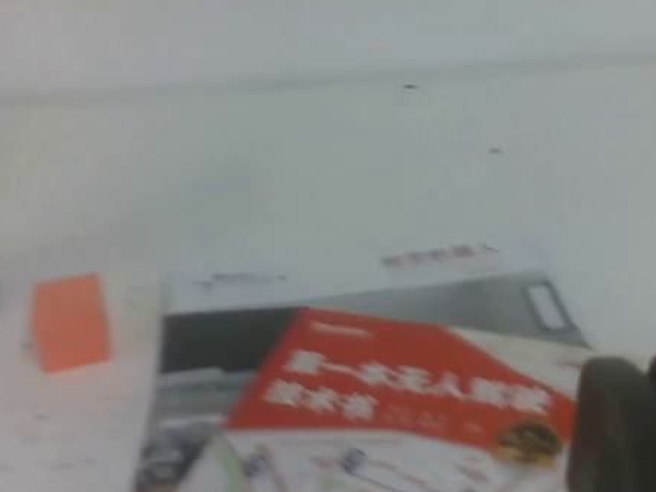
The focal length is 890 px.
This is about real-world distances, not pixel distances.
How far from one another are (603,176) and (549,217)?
6.0 centimetres

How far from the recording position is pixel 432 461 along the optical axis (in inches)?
13.77

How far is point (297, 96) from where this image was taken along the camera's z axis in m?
0.71

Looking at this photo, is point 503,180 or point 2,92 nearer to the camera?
point 503,180

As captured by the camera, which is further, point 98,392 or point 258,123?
point 258,123

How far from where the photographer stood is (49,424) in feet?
1.31

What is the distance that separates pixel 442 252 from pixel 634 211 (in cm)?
11.3

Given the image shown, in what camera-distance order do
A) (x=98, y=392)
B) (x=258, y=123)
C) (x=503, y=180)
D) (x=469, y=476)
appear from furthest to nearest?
1. (x=258, y=123)
2. (x=503, y=180)
3. (x=98, y=392)
4. (x=469, y=476)

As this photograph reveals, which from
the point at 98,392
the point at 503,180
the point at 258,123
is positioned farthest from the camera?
the point at 258,123

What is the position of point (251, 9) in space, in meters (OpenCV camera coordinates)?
(-0.061, -0.188, 0.707)

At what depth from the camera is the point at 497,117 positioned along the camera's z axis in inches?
25.14

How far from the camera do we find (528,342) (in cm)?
41.0

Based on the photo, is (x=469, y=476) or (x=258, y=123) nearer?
(x=469, y=476)

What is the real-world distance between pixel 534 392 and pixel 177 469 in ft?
0.50

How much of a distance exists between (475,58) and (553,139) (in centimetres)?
15.0

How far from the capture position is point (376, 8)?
2.310 ft

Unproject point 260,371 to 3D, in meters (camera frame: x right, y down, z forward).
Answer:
(-0.031, 0.058, 0.405)

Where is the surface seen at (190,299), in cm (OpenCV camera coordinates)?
(-7.4, 2.9, 47.5)

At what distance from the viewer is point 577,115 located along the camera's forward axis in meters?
0.63

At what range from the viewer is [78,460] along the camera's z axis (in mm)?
379

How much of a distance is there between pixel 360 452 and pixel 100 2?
49.3cm

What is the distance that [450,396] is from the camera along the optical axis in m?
0.38
